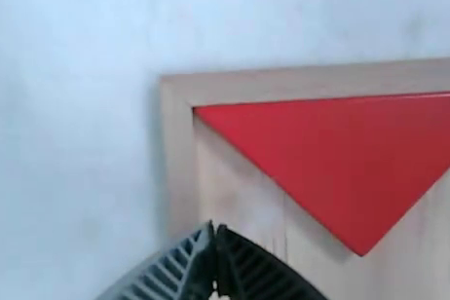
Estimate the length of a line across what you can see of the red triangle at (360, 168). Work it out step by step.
True size ≈ 4.8 cm
Endpoints: (357, 97), (365, 253)
Size in pixels = sqrt((365 - 357)^2 + (253 - 97)^2) = 156 px
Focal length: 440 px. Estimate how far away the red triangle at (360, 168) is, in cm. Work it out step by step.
Distance from the camera = focal length * true size / size in pixels = 440 * 4.8 / 156 = 13.5 cm
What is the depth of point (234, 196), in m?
0.139
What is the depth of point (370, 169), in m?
0.135
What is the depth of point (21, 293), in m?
0.144
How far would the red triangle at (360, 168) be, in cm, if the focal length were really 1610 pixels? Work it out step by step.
Distance from the camera = focal length * true size / size in pixels = 1610 * 4.8 / 156 = 49.5 cm
